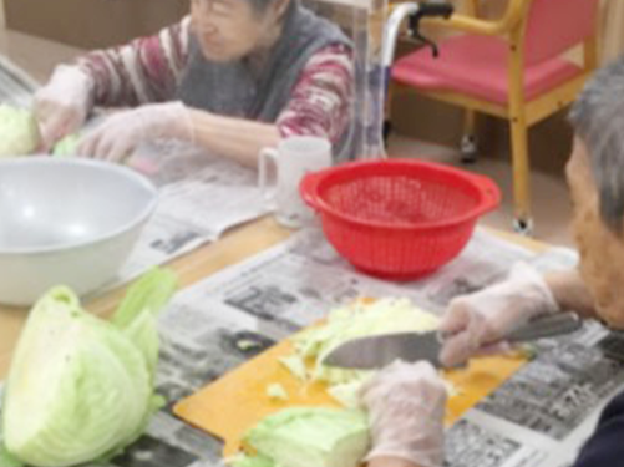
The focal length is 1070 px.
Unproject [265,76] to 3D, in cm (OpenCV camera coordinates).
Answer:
(-8, -28, 195)

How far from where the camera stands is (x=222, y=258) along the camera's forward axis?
59.6 inches

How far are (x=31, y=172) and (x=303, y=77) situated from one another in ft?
1.84

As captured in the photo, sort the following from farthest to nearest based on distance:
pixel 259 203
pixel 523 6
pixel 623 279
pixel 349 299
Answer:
pixel 523 6 → pixel 259 203 → pixel 349 299 → pixel 623 279

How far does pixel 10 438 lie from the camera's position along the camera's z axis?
104 centimetres

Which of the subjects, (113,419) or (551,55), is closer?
(113,419)

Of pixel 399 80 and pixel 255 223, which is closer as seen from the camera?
pixel 255 223

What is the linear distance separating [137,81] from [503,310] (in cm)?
94

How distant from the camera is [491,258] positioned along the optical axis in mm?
1531

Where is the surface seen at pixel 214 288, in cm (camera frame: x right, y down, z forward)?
(-13, 7, 142)

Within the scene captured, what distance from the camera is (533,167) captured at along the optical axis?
371cm

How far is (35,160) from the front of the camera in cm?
155

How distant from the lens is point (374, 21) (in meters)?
1.78

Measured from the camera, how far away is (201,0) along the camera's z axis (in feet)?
6.24

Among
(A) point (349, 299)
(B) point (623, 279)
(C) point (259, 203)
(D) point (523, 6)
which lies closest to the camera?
(B) point (623, 279)

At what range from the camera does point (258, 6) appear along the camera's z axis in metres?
1.92

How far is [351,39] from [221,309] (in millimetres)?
665

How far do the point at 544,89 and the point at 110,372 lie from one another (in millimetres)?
2363

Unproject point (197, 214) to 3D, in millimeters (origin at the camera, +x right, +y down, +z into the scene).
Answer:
(-173, -28, 1627)

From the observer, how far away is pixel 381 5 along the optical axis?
178 centimetres

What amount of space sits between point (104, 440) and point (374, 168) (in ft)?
2.29

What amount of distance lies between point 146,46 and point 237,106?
0.21m

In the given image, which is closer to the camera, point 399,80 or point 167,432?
point 167,432
